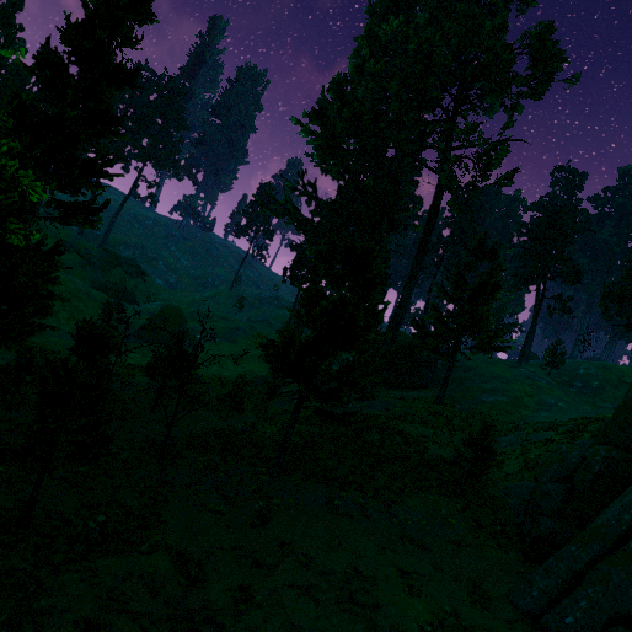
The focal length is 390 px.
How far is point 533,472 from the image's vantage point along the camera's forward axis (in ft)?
72.7

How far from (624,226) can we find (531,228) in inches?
865

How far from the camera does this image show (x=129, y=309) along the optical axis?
53987 mm

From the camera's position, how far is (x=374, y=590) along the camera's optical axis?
1148cm

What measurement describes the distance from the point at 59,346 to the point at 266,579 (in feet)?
106

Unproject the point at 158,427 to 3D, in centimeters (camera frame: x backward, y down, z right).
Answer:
(-2481, 713, -1020)

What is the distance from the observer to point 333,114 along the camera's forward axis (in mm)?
53621

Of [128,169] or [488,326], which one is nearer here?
[488,326]

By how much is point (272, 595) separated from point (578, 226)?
7604 cm

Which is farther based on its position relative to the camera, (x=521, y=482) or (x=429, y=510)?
(x=521, y=482)

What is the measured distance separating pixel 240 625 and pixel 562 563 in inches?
399

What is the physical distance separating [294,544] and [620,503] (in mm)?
10671

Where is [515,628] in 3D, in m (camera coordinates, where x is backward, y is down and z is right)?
(-11.33, 8.84, 5.62)

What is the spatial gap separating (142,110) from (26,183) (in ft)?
238

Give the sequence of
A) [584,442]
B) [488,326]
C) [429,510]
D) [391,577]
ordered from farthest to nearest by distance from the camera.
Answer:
[488,326]
[584,442]
[429,510]
[391,577]

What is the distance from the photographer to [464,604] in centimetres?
1185

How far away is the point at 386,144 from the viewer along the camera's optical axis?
48.3m

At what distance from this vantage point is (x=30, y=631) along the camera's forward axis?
26.1 feet

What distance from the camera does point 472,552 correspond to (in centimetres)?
1519

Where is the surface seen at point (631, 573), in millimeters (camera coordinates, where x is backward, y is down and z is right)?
(-11300, 7168, 8743)

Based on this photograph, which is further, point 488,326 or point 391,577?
point 488,326

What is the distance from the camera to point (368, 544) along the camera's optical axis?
13.8 m

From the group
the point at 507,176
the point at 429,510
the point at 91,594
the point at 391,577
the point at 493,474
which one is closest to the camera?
the point at 91,594
